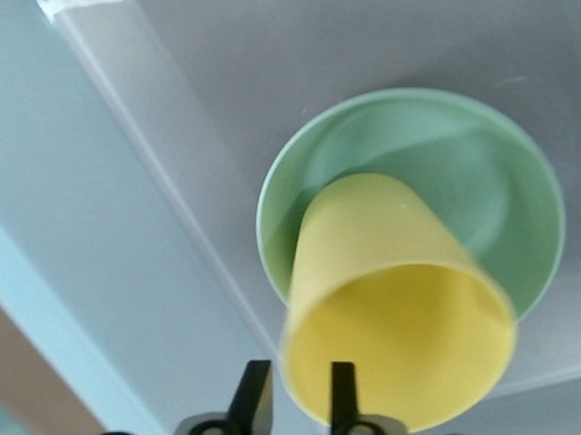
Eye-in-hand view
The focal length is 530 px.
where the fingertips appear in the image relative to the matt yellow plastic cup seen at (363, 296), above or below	Below
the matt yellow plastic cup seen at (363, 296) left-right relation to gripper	Right
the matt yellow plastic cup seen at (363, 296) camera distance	24.6 cm
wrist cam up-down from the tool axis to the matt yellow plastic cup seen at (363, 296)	Up 0.7 cm
